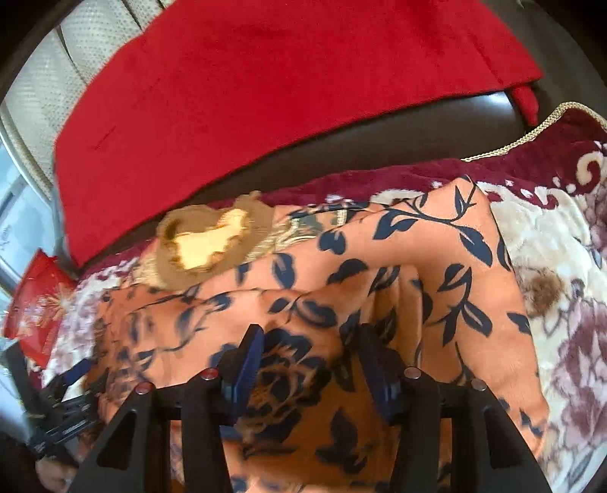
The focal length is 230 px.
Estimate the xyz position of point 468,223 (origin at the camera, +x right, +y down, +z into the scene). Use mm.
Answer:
(104, -28, 123)

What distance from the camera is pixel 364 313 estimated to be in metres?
0.11

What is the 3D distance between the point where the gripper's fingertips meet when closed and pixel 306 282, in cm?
3.4

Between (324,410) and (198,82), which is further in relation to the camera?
(198,82)

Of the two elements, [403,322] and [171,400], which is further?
[403,322]

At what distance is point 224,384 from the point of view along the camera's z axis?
0.07m

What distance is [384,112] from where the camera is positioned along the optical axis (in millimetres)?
225

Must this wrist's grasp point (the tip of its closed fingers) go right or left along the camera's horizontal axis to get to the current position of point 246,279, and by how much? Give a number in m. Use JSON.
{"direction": "left", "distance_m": 0.047}

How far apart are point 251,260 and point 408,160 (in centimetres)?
21.8

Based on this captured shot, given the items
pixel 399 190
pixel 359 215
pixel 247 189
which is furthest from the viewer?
pixel 247 189

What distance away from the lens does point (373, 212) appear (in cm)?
16.0

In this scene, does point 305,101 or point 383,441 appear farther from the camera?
point 305,101

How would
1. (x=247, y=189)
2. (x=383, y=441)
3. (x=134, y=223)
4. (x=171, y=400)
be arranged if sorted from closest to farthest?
(x=171, y=400), (x=383, y=441), (x=247, y=189), (x=134, y=223)

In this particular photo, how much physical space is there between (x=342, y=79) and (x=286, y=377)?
12.49 inches

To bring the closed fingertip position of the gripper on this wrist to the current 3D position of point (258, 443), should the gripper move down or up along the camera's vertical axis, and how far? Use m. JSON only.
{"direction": "down", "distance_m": 0.058}

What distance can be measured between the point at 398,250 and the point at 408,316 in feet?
0.16

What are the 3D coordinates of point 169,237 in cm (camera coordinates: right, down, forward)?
(-15.7, -3.4, 23.1)

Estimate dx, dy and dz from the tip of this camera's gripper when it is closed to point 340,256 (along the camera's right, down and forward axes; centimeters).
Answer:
(2.0, -4.3, 2.2)

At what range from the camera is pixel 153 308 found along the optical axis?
0.15 m

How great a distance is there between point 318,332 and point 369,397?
4.3 cm

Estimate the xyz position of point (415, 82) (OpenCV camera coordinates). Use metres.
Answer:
(0.135, -0.231, 0.198)

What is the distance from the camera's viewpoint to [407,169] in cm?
22.9

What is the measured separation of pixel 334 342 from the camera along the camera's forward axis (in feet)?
0.37

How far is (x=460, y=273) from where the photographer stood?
0.378ft

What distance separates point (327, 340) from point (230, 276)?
0.10 meters

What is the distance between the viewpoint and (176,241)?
22.9cm

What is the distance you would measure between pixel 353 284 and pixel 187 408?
95 mm
